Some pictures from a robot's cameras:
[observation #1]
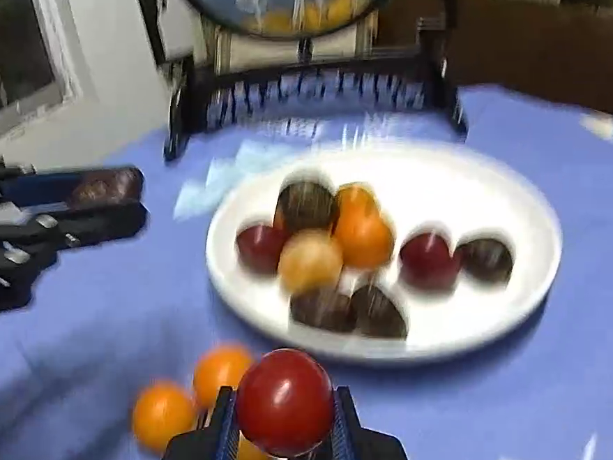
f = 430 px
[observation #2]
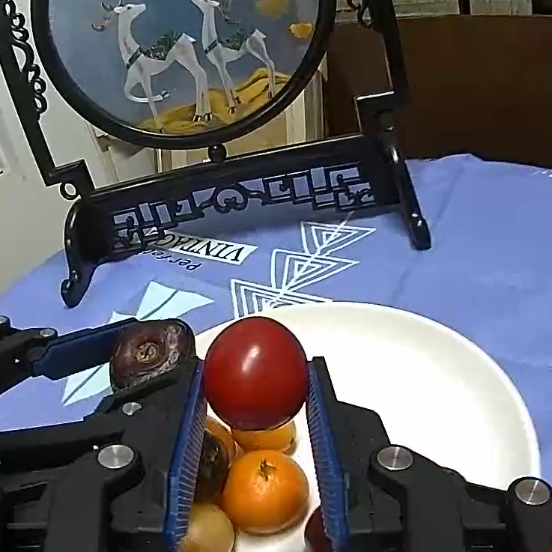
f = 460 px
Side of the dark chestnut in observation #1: right.
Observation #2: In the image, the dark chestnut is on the left.
